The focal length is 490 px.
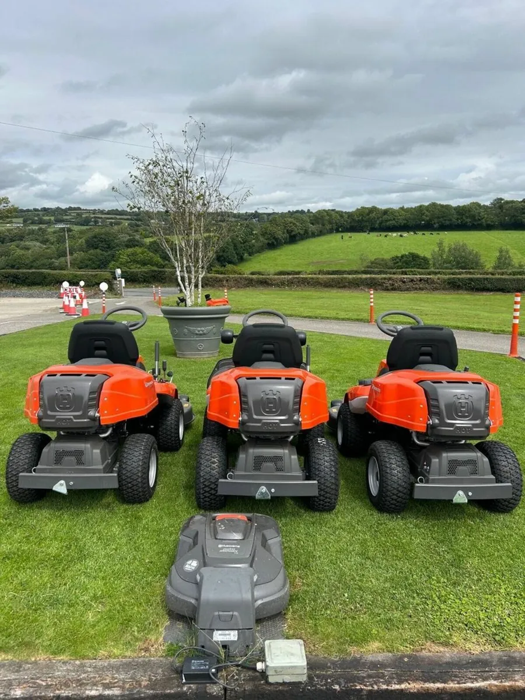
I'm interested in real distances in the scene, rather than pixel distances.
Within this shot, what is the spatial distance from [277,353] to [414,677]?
240 cm

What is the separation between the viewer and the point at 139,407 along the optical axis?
3799 mm

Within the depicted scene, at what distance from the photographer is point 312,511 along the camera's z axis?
3.67 metres

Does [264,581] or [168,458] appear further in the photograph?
[168,458]

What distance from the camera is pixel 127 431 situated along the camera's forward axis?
14.0 feet

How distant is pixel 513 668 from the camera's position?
2.28 metres

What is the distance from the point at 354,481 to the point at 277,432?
3.83 ft

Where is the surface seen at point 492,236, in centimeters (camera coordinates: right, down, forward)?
(2753, -1357, 5878)

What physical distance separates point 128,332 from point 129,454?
1094 mm

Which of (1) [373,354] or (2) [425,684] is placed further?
(1) [373,354]

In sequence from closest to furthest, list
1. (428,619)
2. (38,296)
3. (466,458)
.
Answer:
(428,619) → (466,458) → (38,296)

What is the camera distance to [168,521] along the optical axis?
11.6ft

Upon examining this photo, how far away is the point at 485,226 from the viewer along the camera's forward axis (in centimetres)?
6256

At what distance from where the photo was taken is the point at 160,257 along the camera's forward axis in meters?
46.8

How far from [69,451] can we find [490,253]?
55.5m

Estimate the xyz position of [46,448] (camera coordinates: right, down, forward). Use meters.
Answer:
(-1.59, 0.73, 3.62)

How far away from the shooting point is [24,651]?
236 centimetres

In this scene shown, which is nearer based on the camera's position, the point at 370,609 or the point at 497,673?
the point at 497,673

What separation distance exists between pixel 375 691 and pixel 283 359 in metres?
2.38

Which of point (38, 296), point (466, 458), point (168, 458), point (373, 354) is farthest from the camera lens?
point (38, 296)

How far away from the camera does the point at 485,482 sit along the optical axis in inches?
134

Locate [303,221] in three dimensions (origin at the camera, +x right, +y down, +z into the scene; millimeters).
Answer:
(5218, -16556, 63250)

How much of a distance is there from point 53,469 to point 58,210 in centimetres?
7313
